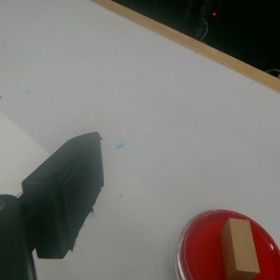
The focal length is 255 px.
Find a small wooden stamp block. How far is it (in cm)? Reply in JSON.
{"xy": [241, 245], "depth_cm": 16.1}
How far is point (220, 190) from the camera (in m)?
0.24
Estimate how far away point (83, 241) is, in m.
0.18
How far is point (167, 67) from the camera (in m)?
0.40
